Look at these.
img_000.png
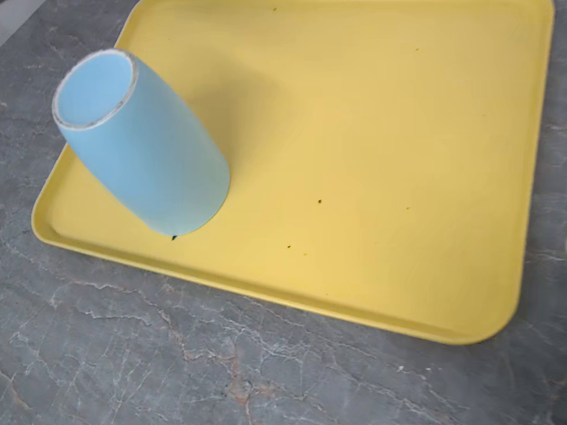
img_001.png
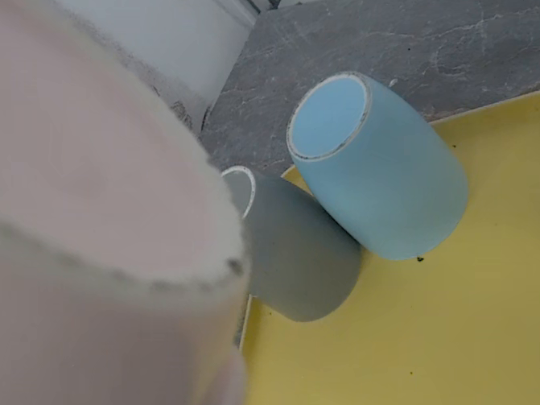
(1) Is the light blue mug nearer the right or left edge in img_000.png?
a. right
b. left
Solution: b. left
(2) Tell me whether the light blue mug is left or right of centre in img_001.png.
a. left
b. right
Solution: b. right
